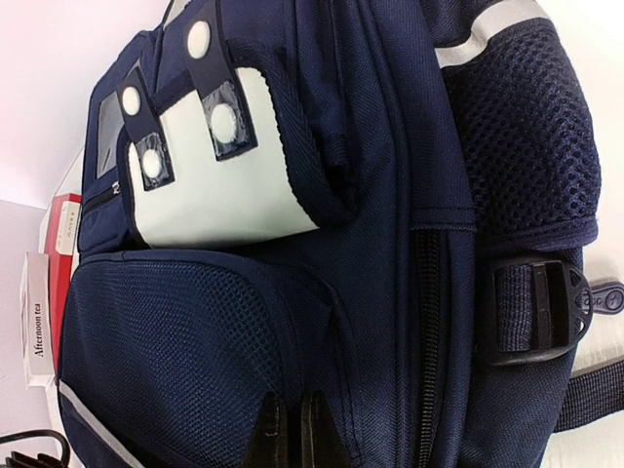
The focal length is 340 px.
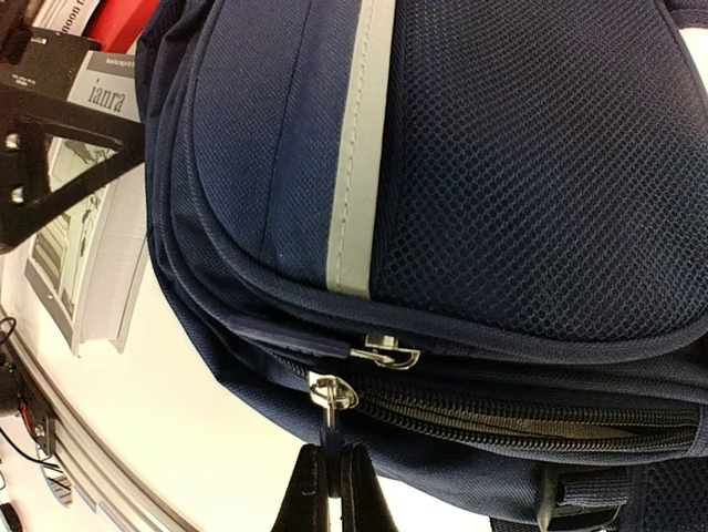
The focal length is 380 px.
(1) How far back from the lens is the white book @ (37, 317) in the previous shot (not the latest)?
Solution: I'd say 16.5 in.
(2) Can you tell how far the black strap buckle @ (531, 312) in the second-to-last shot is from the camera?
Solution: 3.6 in or so.
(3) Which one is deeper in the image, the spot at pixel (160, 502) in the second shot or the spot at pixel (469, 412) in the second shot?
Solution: The spot at pixel (160, 502) in the second shot is deeper.
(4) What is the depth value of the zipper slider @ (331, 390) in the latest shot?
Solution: 3.8 in or so.
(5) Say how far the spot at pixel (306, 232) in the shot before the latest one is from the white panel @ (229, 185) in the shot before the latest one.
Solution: Around 1.3 in.
